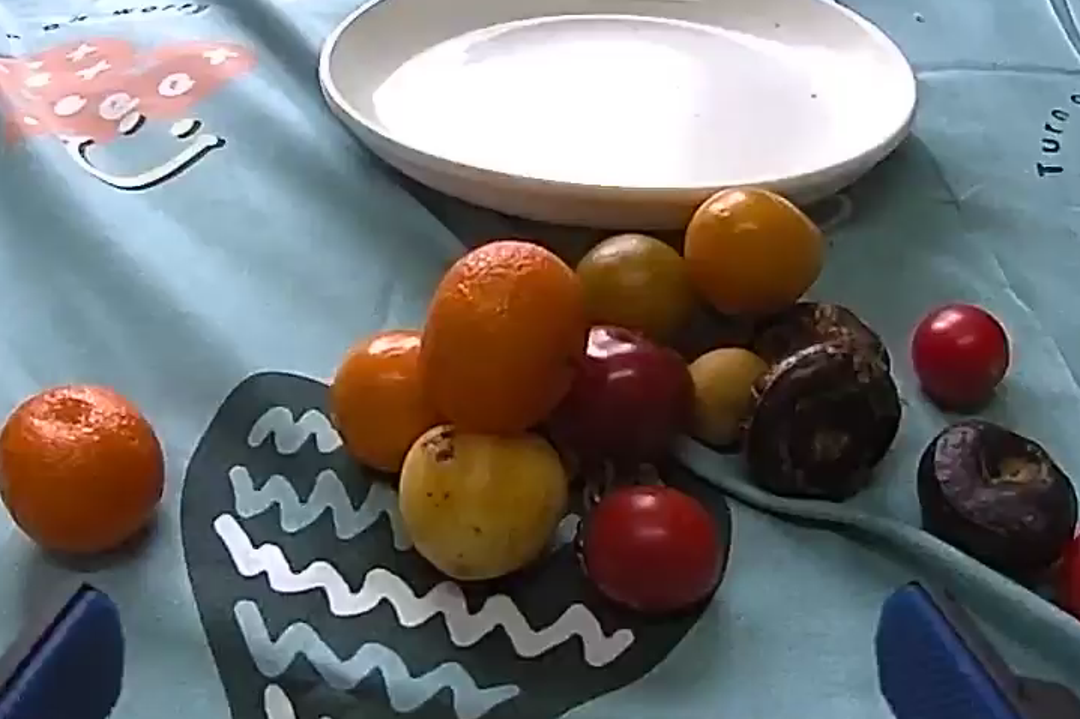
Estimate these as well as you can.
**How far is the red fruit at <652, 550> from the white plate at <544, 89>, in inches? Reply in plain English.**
The distance from the red fruit at <652, 550> to the white plate at <544, 89> is 10.3 in.

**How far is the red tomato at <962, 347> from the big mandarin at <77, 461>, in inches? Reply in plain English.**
The distance from the red tomato at <962, 347> to the big mandarin at <77, 461> is 9.7 in.

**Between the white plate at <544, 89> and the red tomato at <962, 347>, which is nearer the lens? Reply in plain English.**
Between the red tomato at <962, 347> and the white plate at <544, 89>, the one closer to the camera is the red tomato.

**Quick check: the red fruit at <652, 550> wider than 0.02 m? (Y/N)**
Y.

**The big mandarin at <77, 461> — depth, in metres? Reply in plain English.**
Along the camera's viewing axis, the big mandarin at <77, 461> is 0.211 m out.

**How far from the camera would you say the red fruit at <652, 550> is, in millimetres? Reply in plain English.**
Measured from the camera, the red fruit at <652, 550> is 200 mm away.

